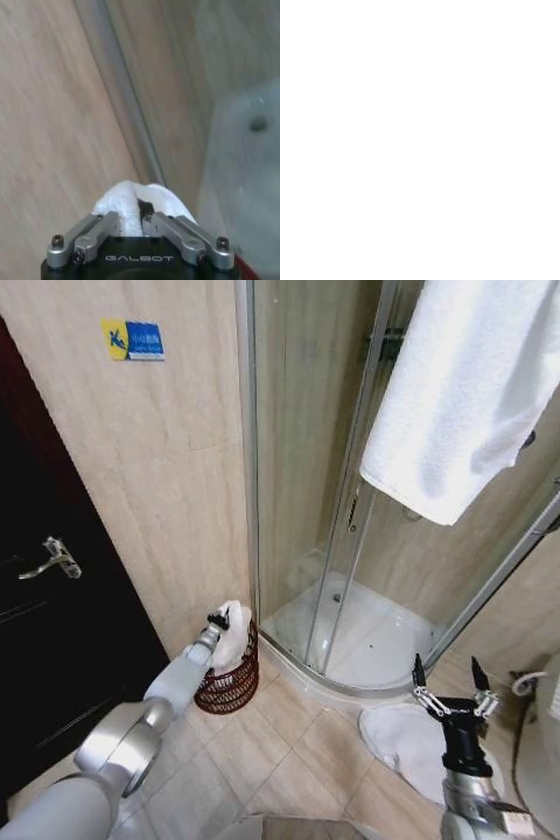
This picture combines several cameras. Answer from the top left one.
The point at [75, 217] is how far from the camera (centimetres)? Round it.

33

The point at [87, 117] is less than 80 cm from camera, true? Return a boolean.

True

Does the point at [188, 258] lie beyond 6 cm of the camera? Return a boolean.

True

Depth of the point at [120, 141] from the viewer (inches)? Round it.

17

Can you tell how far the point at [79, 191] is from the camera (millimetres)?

342

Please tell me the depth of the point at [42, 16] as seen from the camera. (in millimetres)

319

